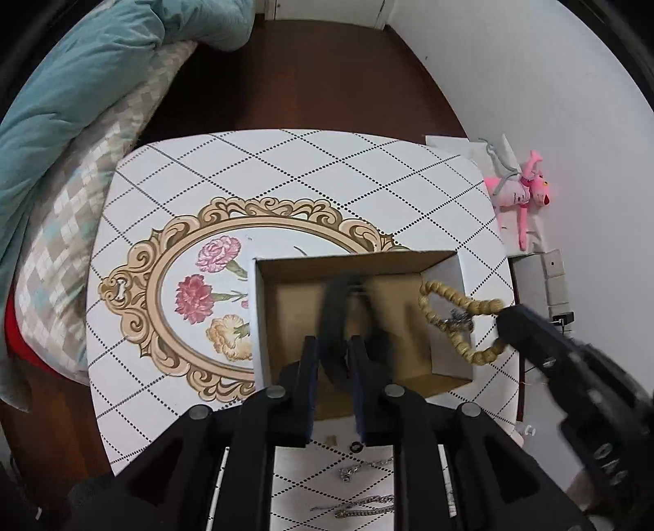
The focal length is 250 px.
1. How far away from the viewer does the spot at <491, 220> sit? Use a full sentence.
The estimated depth of the spot at <491, 220> from the camera is 12.5 inches.
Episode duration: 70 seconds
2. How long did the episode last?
The episode lasted 70 seconds.
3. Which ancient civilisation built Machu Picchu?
The Inca
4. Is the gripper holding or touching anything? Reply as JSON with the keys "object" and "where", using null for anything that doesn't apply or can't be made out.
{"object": "beaded bracelet", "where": null}
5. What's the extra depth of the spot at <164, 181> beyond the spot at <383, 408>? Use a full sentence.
The spot at <164, 181> is more remote from the camera than the spot at <383, 408> by 6.7 inches.
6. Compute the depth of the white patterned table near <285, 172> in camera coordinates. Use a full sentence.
Looking through the camera, the white patterned table near <285, 172> is about 10.8 inches away.
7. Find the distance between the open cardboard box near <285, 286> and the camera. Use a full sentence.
Along the camera's viewing axis, the open cardboard box near <285, 286> is 9.6 inches out.
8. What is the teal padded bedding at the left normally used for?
Keeping warm in bed
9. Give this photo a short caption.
Robot gripper over a bedside table
